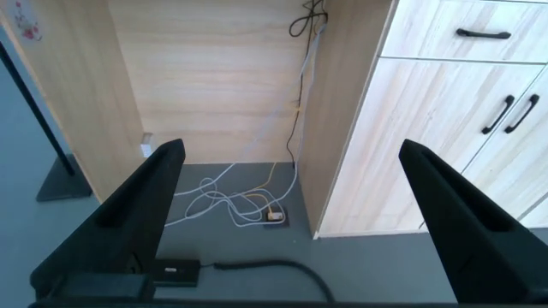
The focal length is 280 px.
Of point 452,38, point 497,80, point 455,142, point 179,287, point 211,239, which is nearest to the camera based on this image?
point 452,38

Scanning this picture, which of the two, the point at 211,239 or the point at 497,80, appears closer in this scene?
the point at 497,80

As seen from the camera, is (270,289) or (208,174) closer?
(270,289)

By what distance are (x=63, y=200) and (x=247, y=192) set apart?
84.1cm

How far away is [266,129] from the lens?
4.533ft

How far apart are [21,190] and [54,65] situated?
0.994 m

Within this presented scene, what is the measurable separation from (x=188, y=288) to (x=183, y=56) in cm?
88.1

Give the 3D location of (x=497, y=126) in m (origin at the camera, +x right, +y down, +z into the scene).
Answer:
(0.668, -0.101, 0.848)

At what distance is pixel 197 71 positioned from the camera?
114.6 centimetres

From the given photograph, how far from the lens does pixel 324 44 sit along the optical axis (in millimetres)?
1025

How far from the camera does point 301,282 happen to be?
3.634 feet

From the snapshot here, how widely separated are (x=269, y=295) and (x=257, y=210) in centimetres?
36.0

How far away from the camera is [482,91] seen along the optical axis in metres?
0.756

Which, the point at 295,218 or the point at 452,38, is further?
the point at 295,218

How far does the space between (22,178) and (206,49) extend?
112.2cm

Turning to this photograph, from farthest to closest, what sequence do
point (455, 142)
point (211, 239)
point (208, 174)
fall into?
point (208, 174), point (211, 239), point (455, 142)

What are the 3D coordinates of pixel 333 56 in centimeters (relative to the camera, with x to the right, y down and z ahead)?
(20.1, -34.3, 94.9)

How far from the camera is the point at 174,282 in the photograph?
1040mm

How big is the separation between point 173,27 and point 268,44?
351 mm

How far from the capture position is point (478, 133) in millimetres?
864

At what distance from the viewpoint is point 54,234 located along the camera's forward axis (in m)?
1.196

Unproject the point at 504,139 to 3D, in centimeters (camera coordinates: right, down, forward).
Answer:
(73.1, -6.6, 89.8)

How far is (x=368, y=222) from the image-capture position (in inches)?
45.54
